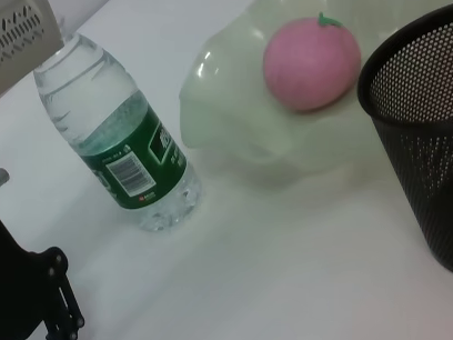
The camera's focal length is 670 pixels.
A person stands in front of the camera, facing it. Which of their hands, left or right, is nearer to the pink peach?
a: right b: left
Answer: b: left
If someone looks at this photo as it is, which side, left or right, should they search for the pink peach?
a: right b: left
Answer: a: right
